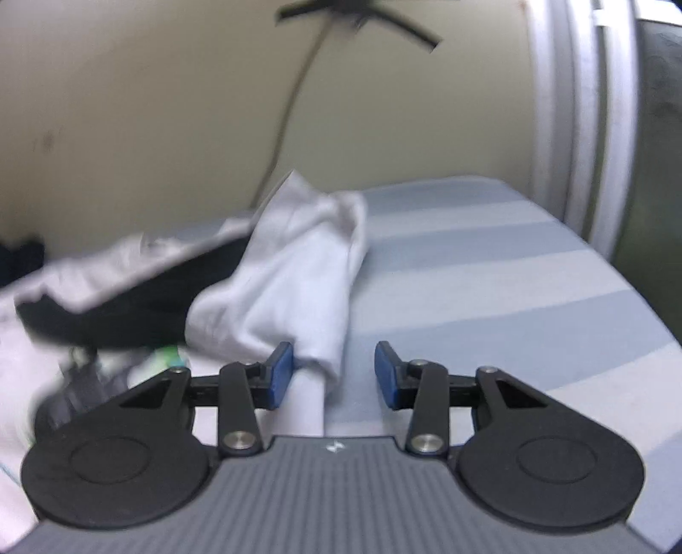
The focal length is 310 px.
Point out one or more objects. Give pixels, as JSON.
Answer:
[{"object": "striped sheet", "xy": [469, 277]}]

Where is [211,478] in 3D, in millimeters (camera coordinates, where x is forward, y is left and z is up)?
(47, 23, -36)

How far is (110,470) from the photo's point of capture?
41 mm

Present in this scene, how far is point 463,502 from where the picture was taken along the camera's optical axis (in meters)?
0.041

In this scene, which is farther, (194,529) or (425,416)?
(425,416)

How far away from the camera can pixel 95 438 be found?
48mm

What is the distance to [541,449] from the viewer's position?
49 mm

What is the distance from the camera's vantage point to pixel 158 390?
7.9 centimetres

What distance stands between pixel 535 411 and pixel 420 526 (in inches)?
1.72

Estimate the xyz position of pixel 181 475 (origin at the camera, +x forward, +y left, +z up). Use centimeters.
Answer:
(4.5, 2.8, -3.5)

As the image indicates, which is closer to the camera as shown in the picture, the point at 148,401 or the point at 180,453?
the point at 180,453

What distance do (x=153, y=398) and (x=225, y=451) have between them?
0.037 meters

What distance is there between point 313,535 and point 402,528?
0.013m

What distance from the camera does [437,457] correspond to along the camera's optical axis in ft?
0.179

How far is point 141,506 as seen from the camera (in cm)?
3.5

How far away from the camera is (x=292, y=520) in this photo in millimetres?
39

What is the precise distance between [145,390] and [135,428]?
0.076 ft
